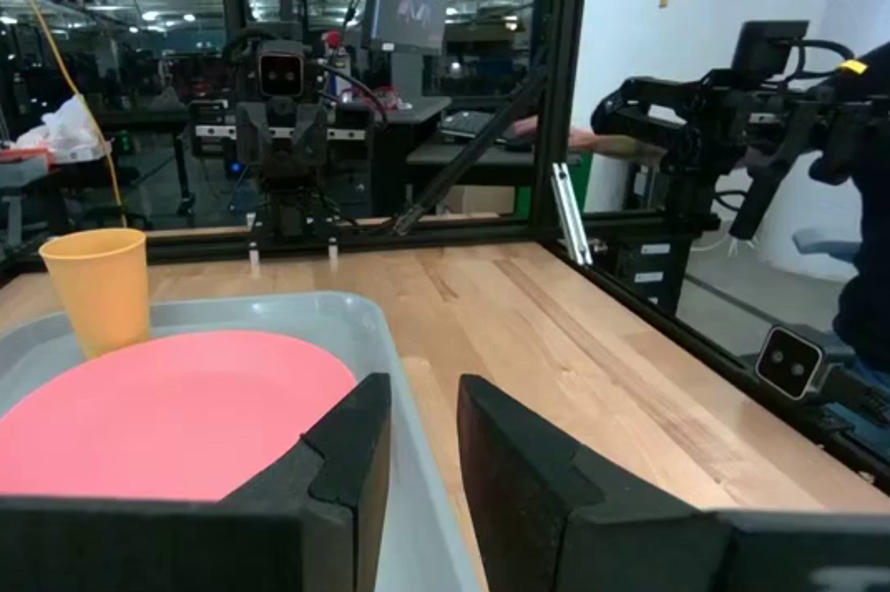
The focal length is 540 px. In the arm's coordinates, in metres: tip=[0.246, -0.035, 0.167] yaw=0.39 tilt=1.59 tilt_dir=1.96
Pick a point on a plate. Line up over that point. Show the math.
Plate: at (170, 413)
Where the gripper would land: below the picture
Offset right in the picture ≈ -0.167 m
Offset up in the picture ≈ 0.258 m
Picture right, in the arm's axes = (cos(yaw), sin(yaw)) = (cos(0.39), sin(0.39)) = (0.925, 0.380)
Picture up, in the arm's axes = (-sin(yaw), cos(yaw)) = (-0.380, 0.925)
Move = offset right * picture right + offset up * picture up = -0.167 * (0.925, 0.380) + 0.258 * (-0.380, 0.925) = (-0.253, 0.175) m
Goal = tip + move = (0.246, -0.035) + (-0.253, 0.175) = (-0.007, 0.140) m
Distance to move = sqrt((-0.253)^2 + 0.175^2) = 0.308 m
Lined up to begin with (within 0.02 m)? 0.308 >= 0.02, so no
